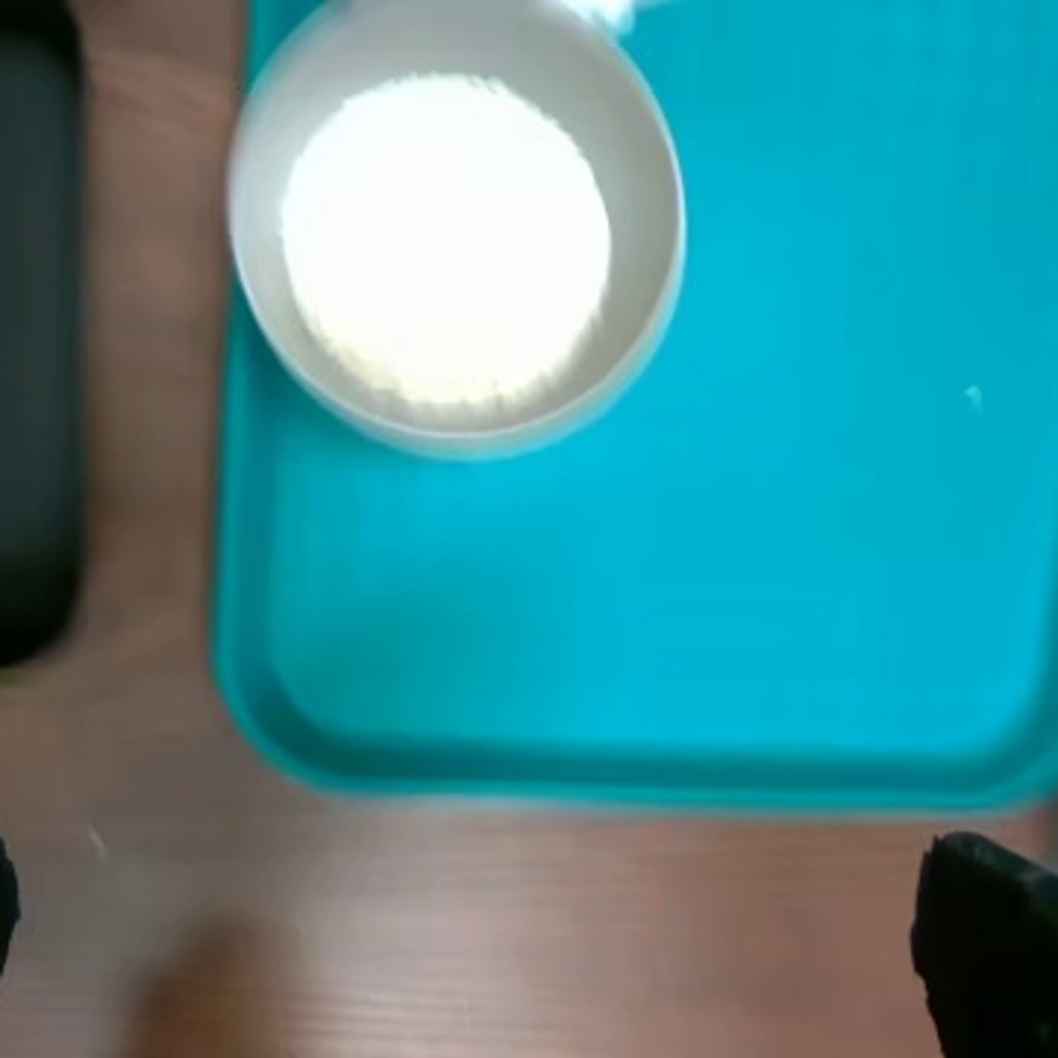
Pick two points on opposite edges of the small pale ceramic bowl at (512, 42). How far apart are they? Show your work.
True size: about 12.0 cm
Opposite edges: (230, 229), (683, 229)
Apparent size = 683 - 230 = 453 px
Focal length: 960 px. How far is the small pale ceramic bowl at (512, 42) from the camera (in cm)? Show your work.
Distance from the camera = focal length * true size / apparent size = 960 * 12.0 / 453 = 25.4 cm
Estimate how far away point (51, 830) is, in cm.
30.1
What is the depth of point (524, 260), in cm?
28.8
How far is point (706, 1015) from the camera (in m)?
0.341
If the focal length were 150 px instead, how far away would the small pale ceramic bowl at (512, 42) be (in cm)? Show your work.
Distance from the camera = focal length * true size / apparent size = 150 * 12.0 / 453 = 4.0 cm
